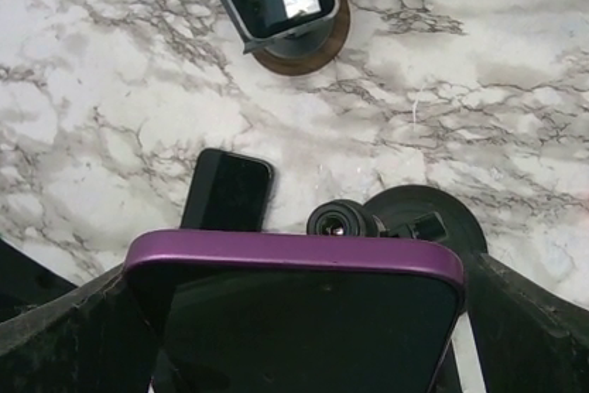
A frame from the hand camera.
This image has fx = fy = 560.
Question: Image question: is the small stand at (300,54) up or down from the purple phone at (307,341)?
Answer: up

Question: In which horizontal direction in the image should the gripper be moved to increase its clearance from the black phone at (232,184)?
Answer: right

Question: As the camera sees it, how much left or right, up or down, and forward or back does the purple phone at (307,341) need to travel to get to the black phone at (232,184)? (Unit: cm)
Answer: 7.9 cm to the left / 4.6 cm up / 32.9 cm forward

